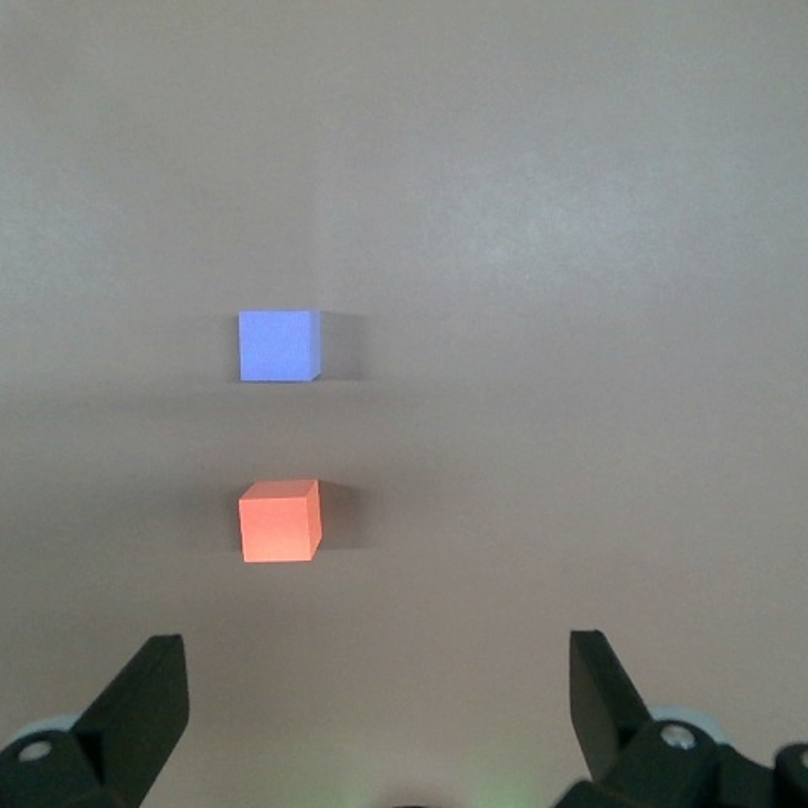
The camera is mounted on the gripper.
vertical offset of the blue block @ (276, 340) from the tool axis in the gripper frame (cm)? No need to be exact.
7 centimeters up
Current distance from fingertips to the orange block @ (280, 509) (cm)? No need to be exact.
44 centimeters
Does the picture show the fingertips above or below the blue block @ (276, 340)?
below
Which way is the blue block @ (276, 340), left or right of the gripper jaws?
left
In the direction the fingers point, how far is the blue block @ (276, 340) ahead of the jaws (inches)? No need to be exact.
16 inches
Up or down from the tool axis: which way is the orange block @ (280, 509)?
down
